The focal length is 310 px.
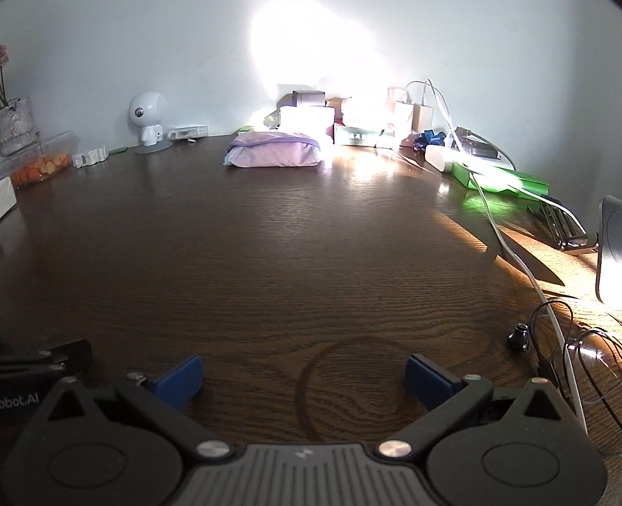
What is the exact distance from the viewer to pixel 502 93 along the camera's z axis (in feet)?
1.754

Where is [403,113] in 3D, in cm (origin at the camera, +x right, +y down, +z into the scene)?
(18.0, -27.6, 54.7)

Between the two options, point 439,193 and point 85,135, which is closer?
point 439,193

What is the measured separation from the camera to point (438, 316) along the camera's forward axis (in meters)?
0.188

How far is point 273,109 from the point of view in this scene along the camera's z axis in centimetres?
61.6

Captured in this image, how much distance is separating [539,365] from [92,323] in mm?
299

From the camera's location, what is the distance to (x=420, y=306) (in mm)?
195

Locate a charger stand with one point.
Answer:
(618,249)

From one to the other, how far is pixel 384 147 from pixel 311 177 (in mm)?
223

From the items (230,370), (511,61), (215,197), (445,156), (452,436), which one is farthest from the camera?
(511,61)

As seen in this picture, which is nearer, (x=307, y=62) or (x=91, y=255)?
(x=91, y=255)

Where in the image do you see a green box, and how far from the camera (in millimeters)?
(502, 179), 375 millimeters

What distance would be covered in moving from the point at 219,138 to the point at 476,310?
59.1cm

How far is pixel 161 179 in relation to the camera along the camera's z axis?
0.405 metres

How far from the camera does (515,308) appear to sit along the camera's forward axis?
0.193 meters

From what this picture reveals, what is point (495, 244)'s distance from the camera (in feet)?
0.882

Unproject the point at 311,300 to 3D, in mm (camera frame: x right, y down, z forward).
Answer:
(1, 31, 198)

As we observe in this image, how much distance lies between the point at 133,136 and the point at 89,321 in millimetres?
650

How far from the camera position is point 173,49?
21.00 inches
